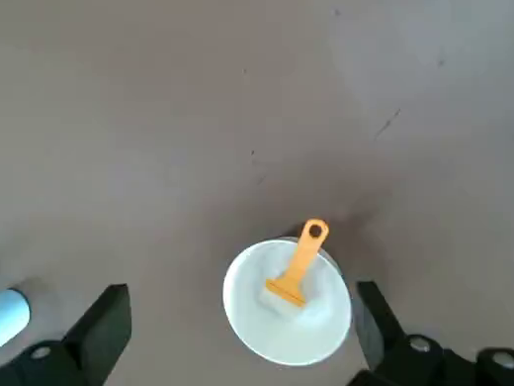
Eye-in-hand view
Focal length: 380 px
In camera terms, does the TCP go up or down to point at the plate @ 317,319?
Down.
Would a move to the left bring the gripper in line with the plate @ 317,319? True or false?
False.
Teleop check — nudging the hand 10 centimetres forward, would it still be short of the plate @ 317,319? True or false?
True.
